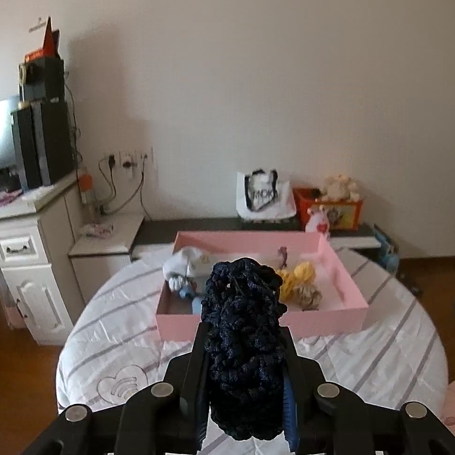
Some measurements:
Prompt: If this image were split down the middle into two tiles, which tile would hold the part of the pink tray at pixel column 345, row 318, right or left?
Response: Right.

Prompt: Suppose the pink tray at pixel column 345, row 318 gets bumped leftward in the photo. Does that move it toward the centre?
Response: Yes.

